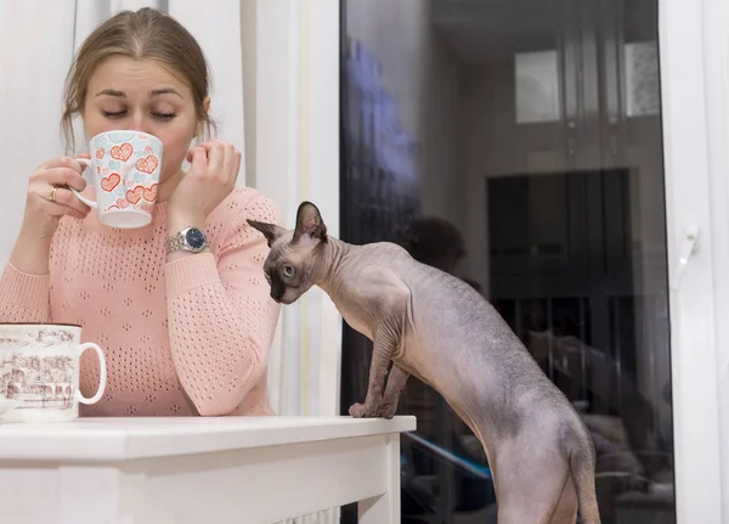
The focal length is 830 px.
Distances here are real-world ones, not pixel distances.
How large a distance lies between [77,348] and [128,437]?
27cm

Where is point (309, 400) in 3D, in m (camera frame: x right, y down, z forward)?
(-0.10, 0.25, 1.47)

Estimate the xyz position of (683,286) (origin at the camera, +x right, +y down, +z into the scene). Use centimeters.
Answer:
(51, 4, 133)

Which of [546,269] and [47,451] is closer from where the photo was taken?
[47,451]

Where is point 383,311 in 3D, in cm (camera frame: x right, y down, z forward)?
(2, 5, 79)

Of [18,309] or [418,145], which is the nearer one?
[18,309]

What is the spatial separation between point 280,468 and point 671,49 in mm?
1059

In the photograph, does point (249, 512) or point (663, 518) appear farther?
point (663, 518)

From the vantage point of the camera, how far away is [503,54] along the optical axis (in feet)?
5.02

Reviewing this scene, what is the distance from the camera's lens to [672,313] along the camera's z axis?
1349 millimetres

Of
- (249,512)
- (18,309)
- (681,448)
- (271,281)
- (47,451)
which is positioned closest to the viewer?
(47,451)

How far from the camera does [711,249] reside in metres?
1.33

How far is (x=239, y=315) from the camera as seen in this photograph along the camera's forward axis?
928 millimetres

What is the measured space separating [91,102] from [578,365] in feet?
2.95

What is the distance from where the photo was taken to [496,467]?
2.40 feet

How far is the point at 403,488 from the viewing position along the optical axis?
1514mm

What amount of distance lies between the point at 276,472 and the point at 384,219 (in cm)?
97

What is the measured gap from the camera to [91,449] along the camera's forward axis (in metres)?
0.46

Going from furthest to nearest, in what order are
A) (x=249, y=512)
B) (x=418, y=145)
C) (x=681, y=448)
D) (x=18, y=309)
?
(x=418, y=145) > (x=681, y=448) > (x=18, y=309) > (x=249, y=512)

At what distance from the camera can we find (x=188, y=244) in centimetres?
92

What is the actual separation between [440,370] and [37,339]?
0.35 meters

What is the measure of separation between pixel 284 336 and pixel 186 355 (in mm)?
565

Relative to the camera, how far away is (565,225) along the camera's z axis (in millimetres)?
1468
